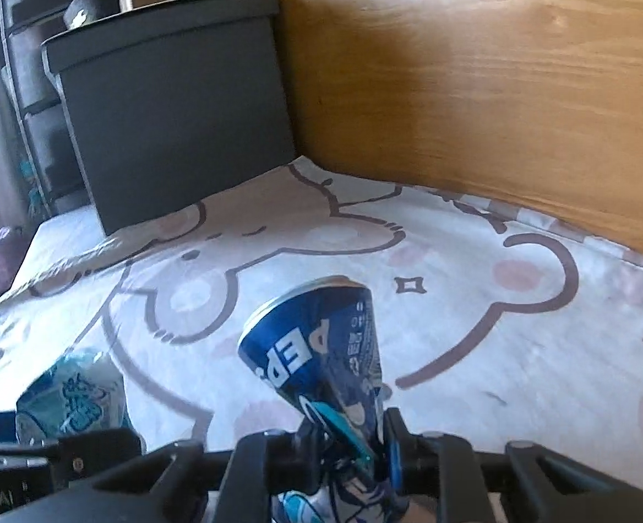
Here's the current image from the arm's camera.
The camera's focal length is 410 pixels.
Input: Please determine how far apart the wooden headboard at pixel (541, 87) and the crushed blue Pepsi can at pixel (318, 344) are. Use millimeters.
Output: 323mm.
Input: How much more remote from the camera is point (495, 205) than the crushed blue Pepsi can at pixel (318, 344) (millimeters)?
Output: 272mm.
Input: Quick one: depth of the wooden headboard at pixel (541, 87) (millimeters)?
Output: 305mm.
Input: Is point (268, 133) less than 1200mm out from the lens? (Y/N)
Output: Y.
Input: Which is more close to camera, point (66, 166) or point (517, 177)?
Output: Point (517, 177).
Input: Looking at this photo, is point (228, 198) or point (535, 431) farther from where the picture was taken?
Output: Point (228, 198).
